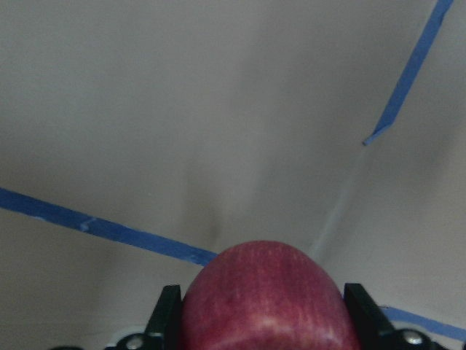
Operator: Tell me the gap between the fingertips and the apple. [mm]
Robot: 42
